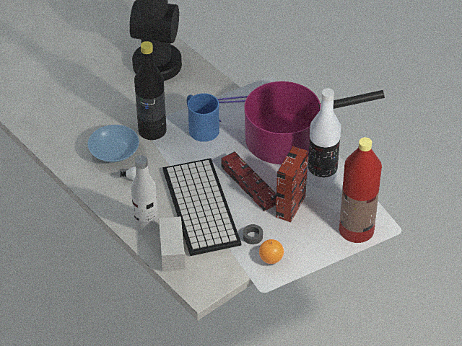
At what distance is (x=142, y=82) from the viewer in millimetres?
3295

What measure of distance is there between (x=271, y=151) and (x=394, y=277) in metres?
0.990

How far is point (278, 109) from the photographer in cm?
348.8

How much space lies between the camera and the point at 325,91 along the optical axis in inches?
122.90

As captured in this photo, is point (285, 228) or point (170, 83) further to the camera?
point (170, 83)

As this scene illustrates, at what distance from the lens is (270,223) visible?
3231mm

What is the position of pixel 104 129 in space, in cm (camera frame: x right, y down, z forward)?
(-33.7, -11.6, 342.5)

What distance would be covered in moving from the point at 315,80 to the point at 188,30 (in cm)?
55.7

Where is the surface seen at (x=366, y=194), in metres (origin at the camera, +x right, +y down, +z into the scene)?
(0.321, 0.050, 3.056)

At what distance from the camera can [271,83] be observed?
3.417 metres

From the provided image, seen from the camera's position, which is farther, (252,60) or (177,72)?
(252,60)

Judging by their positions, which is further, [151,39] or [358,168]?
[151,39]

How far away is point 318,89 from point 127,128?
1.473 m

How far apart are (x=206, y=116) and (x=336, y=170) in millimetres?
369

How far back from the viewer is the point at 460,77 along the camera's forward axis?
479.3 cm

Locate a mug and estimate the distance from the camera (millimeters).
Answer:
(203, 117), 3362 millimeters

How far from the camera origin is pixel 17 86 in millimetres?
3582

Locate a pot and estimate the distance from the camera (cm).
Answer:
(286, 117), 348.4 cm

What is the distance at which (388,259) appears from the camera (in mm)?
4196
